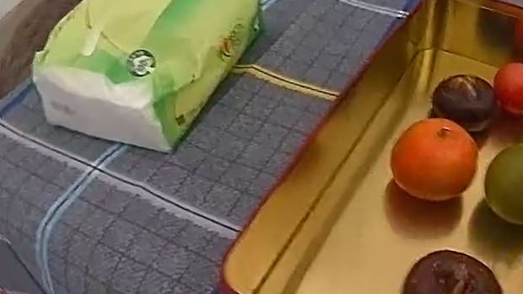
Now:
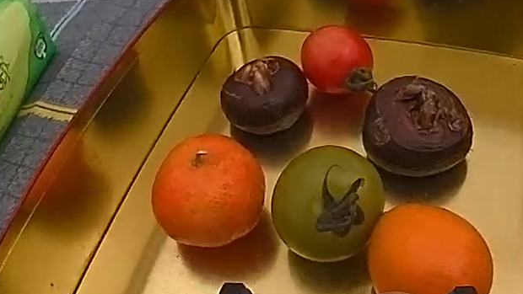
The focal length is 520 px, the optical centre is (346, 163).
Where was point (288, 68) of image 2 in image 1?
[485, 86]
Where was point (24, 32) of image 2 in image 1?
[255, 4]
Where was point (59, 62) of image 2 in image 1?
[269, 37]
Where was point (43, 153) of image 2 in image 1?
[264, 107]
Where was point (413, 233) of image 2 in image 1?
out of view
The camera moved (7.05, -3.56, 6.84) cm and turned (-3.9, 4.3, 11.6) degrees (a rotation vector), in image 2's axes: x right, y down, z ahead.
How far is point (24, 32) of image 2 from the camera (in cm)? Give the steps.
Match in image 1: (255, 4)
Lens distortion: too large to triangulate
Depth ≈ 23.5 cm
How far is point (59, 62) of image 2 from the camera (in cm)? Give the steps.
Match in image 1: (269, 37)
Lens distortion: too large to triangulate
Depth ≈ 27.1 cm
